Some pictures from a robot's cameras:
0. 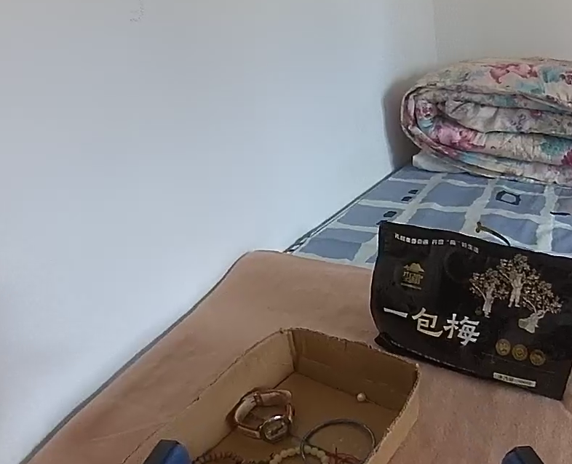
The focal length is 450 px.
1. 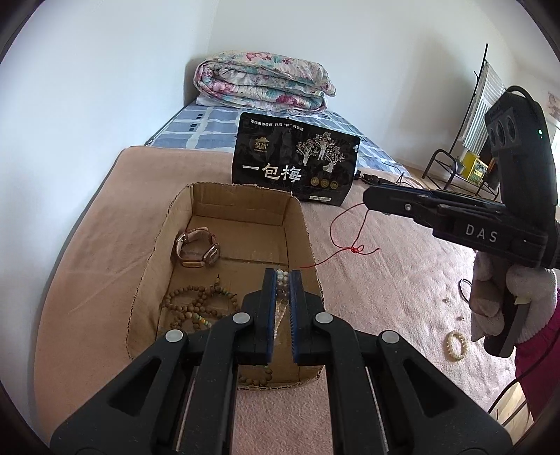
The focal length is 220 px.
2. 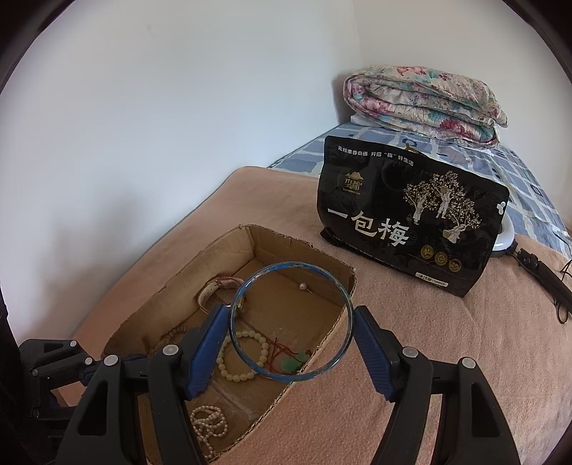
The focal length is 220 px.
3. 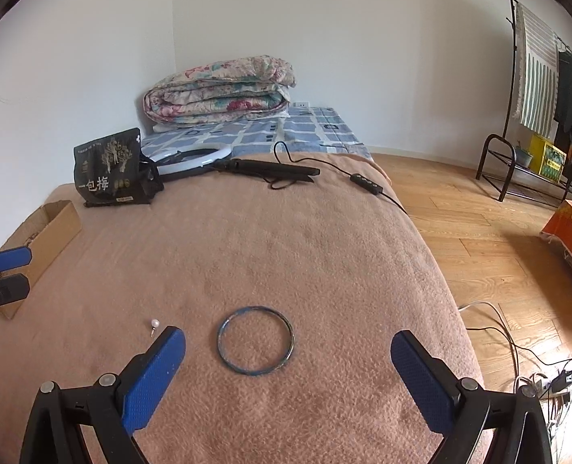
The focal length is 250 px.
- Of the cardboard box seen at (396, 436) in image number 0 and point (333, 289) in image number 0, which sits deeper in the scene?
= point (333, 289) in image number 0
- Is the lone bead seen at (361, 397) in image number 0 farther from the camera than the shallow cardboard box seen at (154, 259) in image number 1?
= yep
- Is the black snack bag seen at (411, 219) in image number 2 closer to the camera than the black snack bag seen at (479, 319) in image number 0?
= yep
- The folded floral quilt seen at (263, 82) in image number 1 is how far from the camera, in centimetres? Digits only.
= 93.1
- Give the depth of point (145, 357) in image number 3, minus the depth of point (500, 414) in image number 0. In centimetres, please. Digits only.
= -30.3
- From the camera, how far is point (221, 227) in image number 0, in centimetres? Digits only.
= 71.9
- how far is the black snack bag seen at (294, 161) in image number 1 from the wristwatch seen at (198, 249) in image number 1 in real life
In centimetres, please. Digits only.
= 23.4
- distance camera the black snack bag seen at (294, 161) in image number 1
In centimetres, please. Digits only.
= 39.4
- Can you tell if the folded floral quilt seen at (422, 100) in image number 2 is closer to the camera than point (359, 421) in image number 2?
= nope
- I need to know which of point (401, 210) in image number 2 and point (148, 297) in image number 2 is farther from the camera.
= point (148, 297) in image number 2
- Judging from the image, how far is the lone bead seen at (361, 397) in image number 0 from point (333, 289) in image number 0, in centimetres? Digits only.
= 23.3
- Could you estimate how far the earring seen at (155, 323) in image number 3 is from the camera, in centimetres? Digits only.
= 21.4
